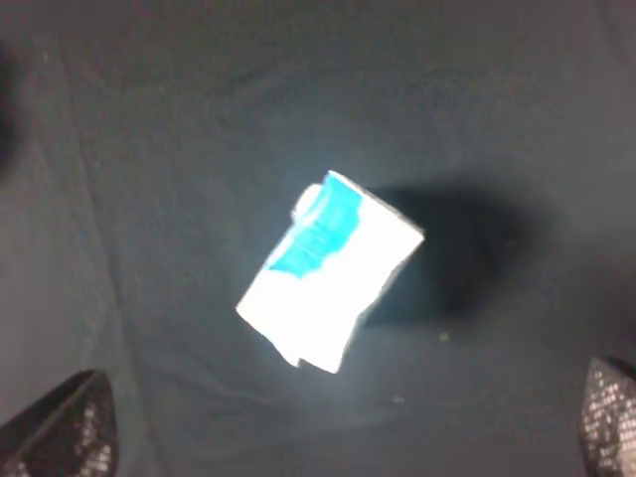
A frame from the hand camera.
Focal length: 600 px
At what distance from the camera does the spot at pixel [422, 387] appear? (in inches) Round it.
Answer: 13 inches
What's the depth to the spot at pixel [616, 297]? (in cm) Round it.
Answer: 32 centimetres
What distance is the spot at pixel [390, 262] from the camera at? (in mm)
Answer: 222 millimetres
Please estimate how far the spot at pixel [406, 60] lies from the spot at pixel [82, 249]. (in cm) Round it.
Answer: 22 centimetres
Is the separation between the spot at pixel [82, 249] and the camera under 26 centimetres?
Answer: No
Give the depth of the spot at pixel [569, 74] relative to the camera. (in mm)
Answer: 321 millimetres
